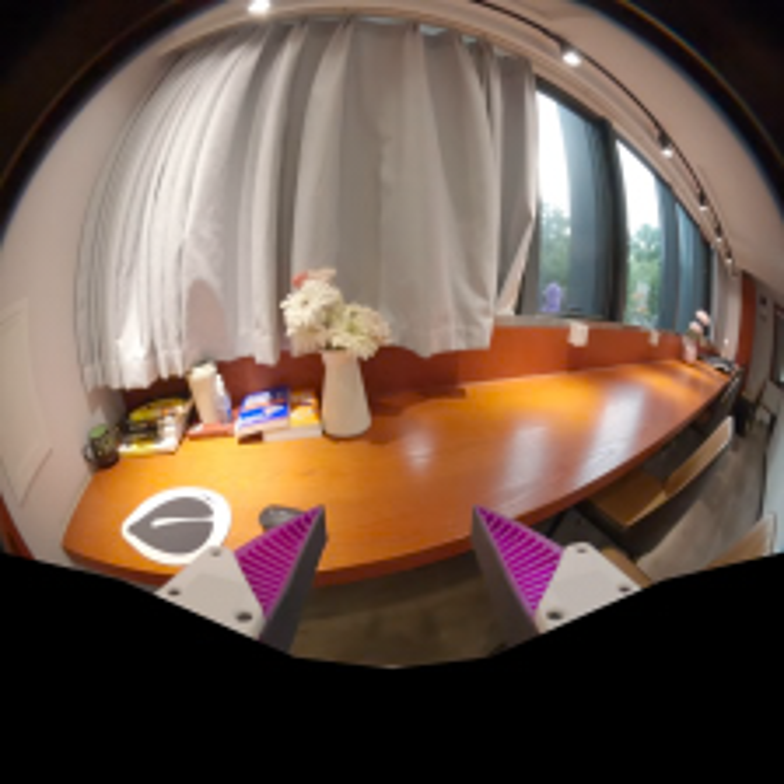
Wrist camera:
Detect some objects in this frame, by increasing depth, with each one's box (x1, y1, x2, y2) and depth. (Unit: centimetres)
black and white mat: [122, 486, 231, 564], 42.6 cm
black computer mouse: [259, 504, 301, 528], 44.6 cm
white flower bouquet: [280, 270, 388, 360], 58.3 cm
white bottle: [186, 364, 220, 424], 68.7 cm
white vase: [322, 350, 371, 438], 73.0 cm
blue snack box: [234, 388, 290, 441], 76.4 cm

